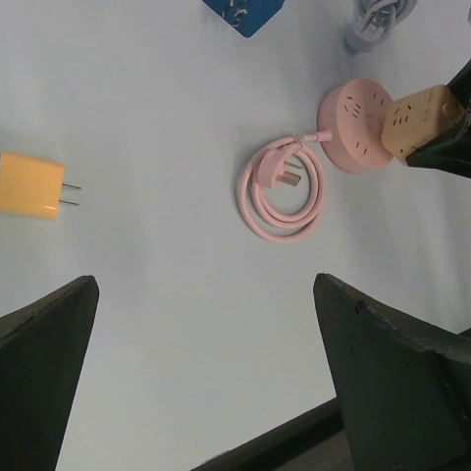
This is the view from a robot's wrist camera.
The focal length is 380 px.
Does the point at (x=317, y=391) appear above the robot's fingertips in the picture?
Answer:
no
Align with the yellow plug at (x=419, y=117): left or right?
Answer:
right
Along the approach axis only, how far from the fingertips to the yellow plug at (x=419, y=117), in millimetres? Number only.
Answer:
249
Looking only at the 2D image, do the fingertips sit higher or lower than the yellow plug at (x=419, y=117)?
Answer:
lower
